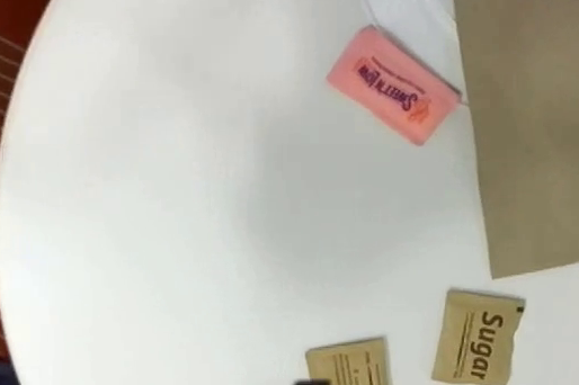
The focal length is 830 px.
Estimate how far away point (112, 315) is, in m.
0.47
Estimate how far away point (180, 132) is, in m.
0.43
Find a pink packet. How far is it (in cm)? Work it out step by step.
Pixel: (392, 88)
Endpoints: (345, 49), (441, 123)
Size in the image = sqrt((441 - 345)**2 + (123 - 49)**2) = 121 px
Actual size ~ 6.2 cm
Distance = focal length * actual size / size in the image = 830 * 6.2 / 121 = 42.5 cm
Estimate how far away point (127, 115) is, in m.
0.42
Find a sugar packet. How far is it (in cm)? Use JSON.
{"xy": [479, 339], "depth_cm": 49.1}
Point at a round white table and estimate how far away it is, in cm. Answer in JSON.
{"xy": [177, 193], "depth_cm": 44.1}
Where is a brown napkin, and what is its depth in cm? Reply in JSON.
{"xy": [572, 112], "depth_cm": 43.1}
